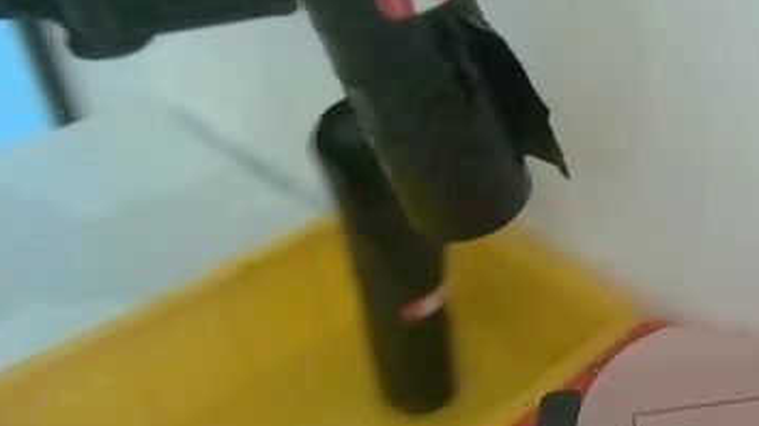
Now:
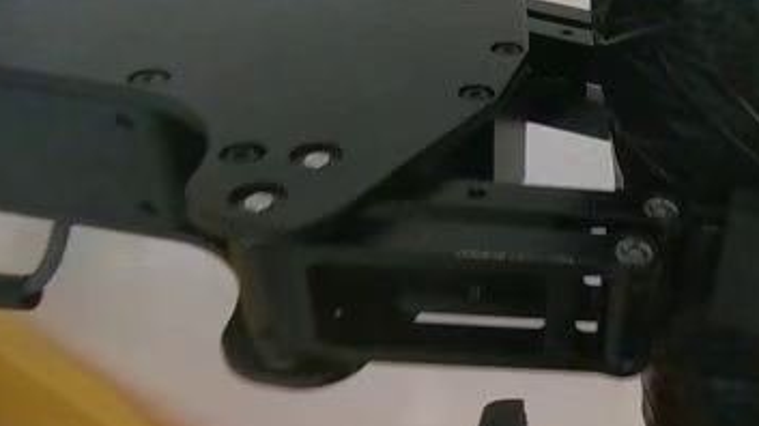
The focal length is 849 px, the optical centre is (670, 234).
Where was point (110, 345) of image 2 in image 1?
[585, 238]
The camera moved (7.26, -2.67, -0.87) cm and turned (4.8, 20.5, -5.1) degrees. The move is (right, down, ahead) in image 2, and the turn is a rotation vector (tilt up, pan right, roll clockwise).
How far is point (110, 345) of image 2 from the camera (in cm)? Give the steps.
Same point in image 1: (585, 238)
Lens distortion: too large to triangulate
Depth ≈ 39.6 cm
